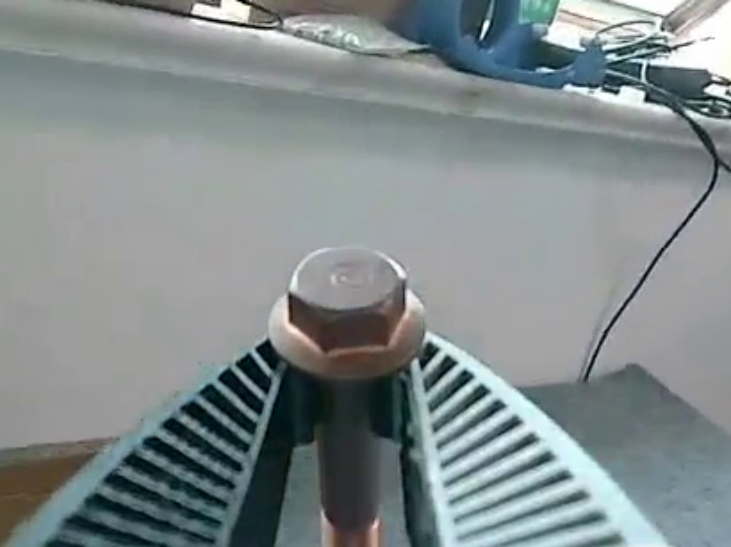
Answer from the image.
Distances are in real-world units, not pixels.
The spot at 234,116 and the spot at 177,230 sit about 0.076 metres from each other.
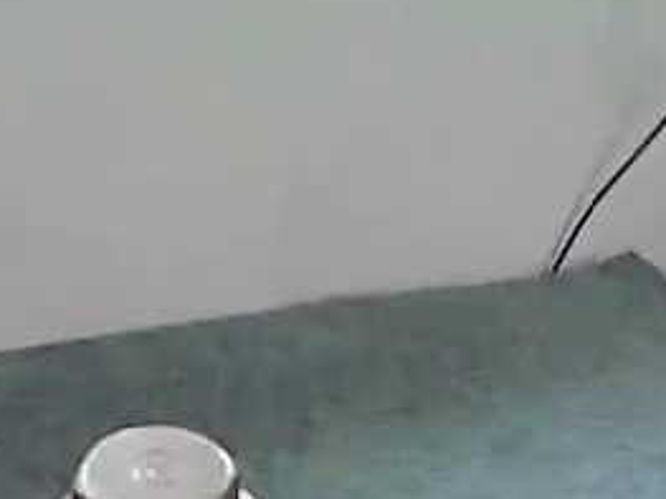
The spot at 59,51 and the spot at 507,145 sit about 0.284 metres from each other.
